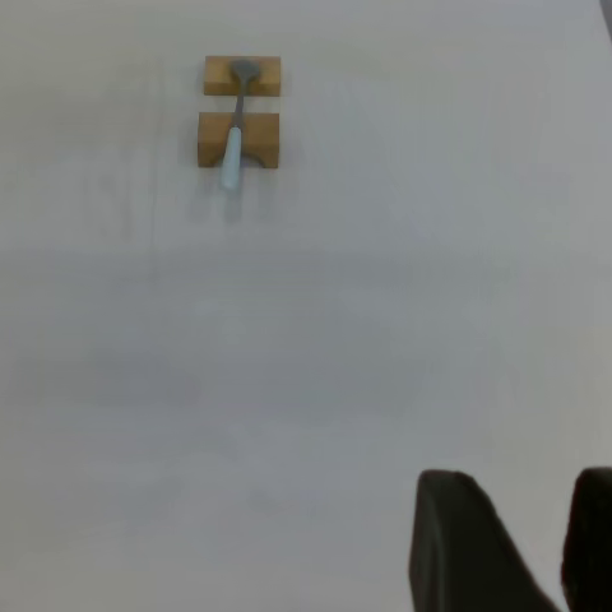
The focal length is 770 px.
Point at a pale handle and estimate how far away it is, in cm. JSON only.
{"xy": [231, 168], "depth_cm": 56.2}
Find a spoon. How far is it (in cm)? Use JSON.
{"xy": [245, 69], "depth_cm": 62.6}
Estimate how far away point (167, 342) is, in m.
0.519
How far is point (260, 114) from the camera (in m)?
0.581
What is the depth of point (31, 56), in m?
0.654
